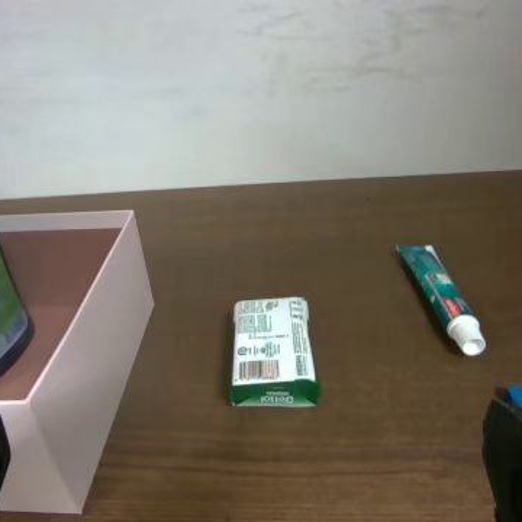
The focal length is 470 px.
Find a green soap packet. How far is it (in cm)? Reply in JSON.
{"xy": [276, 383], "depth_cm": 29.1}
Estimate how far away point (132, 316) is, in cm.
35.4
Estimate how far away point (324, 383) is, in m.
0.322
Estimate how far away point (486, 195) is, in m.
0.540
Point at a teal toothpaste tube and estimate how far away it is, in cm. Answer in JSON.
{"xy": [450, 306], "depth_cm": 34.7}
